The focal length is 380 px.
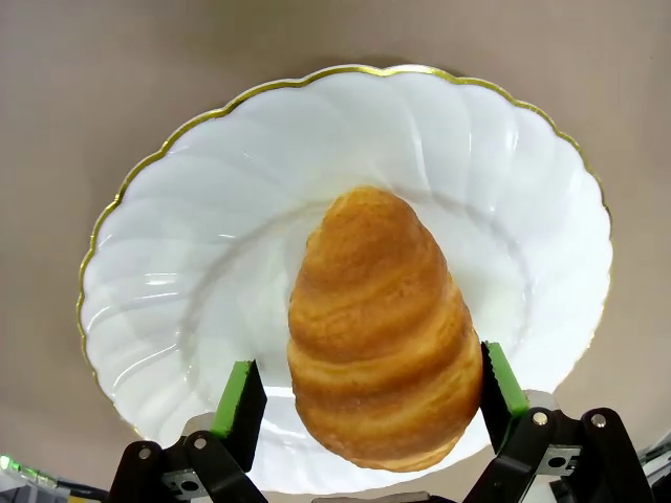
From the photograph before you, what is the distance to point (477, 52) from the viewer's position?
0.098 meters

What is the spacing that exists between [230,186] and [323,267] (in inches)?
1.32

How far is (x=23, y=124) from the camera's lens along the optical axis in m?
0.087

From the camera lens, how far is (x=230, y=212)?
10.4 centimetres

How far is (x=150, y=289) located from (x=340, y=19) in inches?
3.95

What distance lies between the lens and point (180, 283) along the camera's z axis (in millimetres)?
116

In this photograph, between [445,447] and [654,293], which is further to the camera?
[654,293]

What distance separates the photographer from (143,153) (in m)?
0.101

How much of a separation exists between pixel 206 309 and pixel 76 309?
6.1 cm

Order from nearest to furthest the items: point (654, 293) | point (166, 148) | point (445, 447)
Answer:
1. point (166, 148)
2. point (445, 447)
3. point (654, 293)

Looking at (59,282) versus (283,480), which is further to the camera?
(283,480)

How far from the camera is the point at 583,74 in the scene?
10.3cm

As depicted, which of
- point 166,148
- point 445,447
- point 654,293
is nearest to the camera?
point 166,148

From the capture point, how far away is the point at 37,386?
0.151 m

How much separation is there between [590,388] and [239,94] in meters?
0.282

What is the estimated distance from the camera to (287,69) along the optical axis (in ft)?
0.313

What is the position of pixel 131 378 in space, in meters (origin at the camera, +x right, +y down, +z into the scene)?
(-0.083, 0.049, 0.134)

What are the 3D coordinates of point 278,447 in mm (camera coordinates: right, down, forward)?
(-29, 98, 176)

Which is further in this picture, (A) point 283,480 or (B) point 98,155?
(A) point 283,480

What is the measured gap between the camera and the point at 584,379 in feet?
0.691

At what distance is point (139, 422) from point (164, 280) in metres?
0.085

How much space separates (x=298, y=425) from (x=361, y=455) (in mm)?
66

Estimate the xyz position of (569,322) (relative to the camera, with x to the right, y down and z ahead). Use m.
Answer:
(0.108, 0.030, 0.150)
